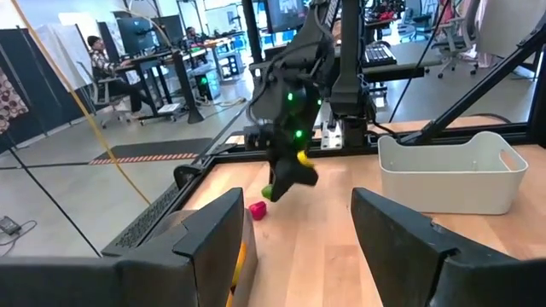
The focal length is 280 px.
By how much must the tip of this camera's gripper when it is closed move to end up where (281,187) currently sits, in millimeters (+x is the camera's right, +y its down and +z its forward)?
(1, 31, 338)

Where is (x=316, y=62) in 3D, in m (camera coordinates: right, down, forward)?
(0.062, -0.141, 0.416)

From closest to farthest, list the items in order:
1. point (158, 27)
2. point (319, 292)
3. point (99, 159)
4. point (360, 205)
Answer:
point (360, 205)
point (319, 292)
point (99, 159)
point (158, 27)

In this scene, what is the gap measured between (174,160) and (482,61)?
4031 millimetres

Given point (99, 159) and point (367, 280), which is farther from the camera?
point (99, 159)

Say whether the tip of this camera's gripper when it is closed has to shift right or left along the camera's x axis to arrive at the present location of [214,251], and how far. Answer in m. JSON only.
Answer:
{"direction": "left", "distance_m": 0.026}

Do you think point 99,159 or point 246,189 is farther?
point 99,159

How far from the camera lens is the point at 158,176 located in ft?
8.833

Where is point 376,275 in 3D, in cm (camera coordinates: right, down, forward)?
(3.4, 4.1, 9.3)

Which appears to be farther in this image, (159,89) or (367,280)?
(159,89)

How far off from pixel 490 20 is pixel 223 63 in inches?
162.33

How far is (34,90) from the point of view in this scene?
4523 millimetres

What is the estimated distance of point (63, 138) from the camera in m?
4.493

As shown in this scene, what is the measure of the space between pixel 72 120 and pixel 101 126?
83.9 cm

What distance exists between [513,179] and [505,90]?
3249 mm

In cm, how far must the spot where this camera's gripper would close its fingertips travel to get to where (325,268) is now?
30.3

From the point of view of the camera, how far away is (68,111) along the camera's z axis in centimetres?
497.1

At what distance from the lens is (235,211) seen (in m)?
0.088

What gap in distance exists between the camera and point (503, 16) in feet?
9.609

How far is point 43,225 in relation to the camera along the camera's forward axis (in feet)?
7.447

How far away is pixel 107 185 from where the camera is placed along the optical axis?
269.5 centimetres

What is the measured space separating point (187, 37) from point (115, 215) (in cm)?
336.9

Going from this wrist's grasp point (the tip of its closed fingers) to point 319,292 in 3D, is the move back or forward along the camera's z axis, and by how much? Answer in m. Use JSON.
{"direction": "forward", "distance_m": 0.236}

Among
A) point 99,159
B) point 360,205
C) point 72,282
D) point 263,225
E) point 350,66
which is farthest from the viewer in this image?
point 99,159

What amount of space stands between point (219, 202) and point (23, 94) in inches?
235.75

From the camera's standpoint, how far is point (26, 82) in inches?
174.23

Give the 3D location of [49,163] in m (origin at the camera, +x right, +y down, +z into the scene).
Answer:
(-2.928, 0.090, 3.541)
